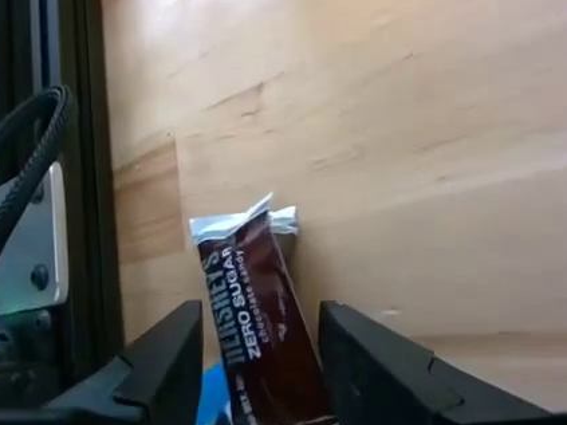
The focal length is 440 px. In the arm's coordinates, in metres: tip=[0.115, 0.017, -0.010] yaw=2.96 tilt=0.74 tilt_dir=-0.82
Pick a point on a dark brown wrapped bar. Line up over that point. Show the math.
Dark brown wrapped bar: at (252, 321)
Spot straight below the gripper: (263, 319)
Error right in the image ≈ -0.003 m
Error up in the image ≈ -0.001 m
Image right, in the arm's axes = (cos(yaw), sin(yaw)) = (cos(2.96), sin(2.96)) = (-0.984, 0.181)
Image up, in the arm's axes = (-sin(yaw), cos(yaw)) = (-0.181, -0.984)
Move = error right · image right + error up · image up = -0.003 · (-0.984, 0.181) + (-0.001) · (-0.181, -0.984) = (0.003, 0.000) m
Goal = tip + move = (0.115, 0.017) + (0.003, 0.000) = (0.118, 0.017) m
Length of the move = √(0.003² + 0.000²) = 0.003 m
Lined up before the move (within 0.02 m)? 0.003 < 0.02, so yes
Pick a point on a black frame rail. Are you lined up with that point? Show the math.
Black frame rail: at (81, 200)
Spot straight below the gripper: (263, 319)
Error right in the image ≈ -0.073 m
Error up in the image ≈ 0.037 m
Image right, in the arm's axes = (cos(yaw), sin(yaw)) = (cos(2.96), sin(2.96)) = (-0.984, 0.181)
Image up, in the arm's axes = (-sin(yaw), cos(yaw)) = (-0.181, -0.984)
Move = error right · image right + error up · image up = -0.073 · (-0.984, 0.181) + 0.037 · (-0.181, -0.984) = (0.065, -0.050) m
Goal = tip + move = (0.115, 0.017) + (0.065, -0.050) = (0.180, -0.033) m
Length of the move = √(0.065² + (-0.050)²) = 0.082 m
Lined up (within 0.02 m)? 0.082 ≥ 0.02, so no
